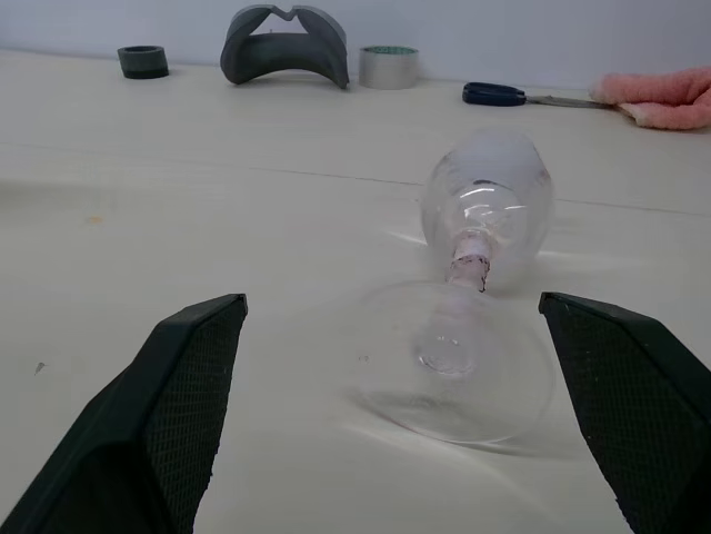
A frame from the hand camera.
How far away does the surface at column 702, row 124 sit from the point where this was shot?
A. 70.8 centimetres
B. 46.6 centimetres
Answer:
B
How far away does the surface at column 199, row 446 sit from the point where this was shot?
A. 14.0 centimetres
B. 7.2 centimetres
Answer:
B
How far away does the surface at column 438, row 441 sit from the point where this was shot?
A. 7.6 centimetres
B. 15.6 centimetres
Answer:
B
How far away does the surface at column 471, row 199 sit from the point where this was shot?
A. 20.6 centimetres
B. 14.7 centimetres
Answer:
A
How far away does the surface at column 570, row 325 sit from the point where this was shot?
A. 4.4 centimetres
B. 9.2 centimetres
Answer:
B
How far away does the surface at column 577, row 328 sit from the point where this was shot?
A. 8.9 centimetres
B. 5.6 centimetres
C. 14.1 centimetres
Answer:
A
